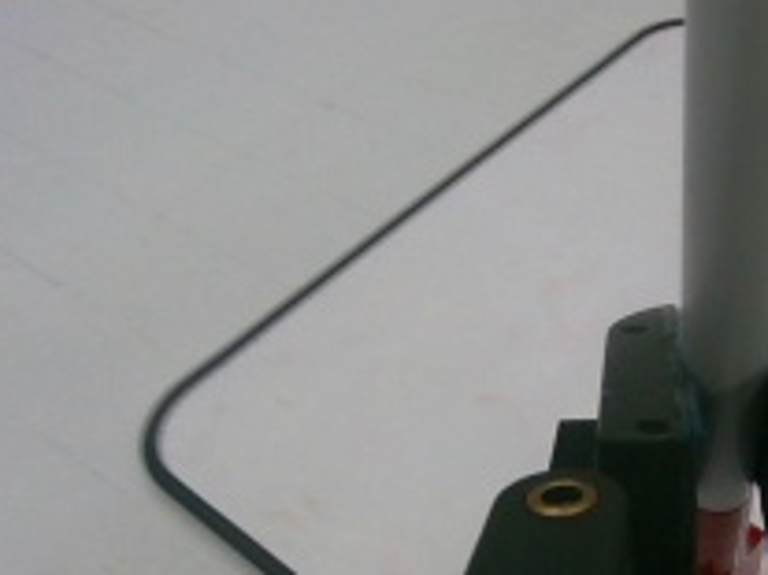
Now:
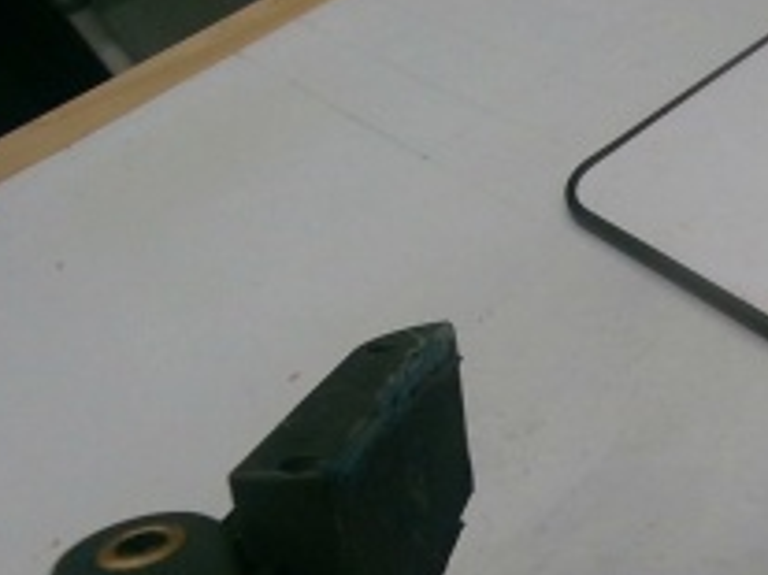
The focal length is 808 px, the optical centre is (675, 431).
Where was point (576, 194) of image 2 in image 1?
[158, 446]
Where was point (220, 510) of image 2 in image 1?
out of view
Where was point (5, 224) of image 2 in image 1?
out of view
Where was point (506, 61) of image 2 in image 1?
[88, 200]
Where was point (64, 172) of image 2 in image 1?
out of view
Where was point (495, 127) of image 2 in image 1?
[57, 315]
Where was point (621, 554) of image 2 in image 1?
out of view
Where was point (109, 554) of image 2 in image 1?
on the gripper
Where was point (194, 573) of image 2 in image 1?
on the gripper
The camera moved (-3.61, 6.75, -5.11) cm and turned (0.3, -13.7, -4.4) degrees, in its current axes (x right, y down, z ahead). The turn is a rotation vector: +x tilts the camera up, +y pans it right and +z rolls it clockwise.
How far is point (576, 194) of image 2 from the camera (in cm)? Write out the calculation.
Same point in image 1: (158, 446)
Lens distortion: small
Corrected for the turn = (158, 446) rotated by (-0.3, 13.7, 4.4) degrees = (398, 420)
Shift in y = 420 - 194 = 226 px
Pixels from centre = 420 - 431 = -11 px
Depth = (focal length * move down - pixels from centre * move ahead) / shift = (808 * 6.75 - (-11) * (-5.11)) / 226 = (5454 - 56.21) / 226 = 5397.79 / 226 = 23.9 cm
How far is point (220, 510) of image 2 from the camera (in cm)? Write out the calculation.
Same point in image 1: out of view, so can't triangulate
Depth by eye ~ 19.4 cm
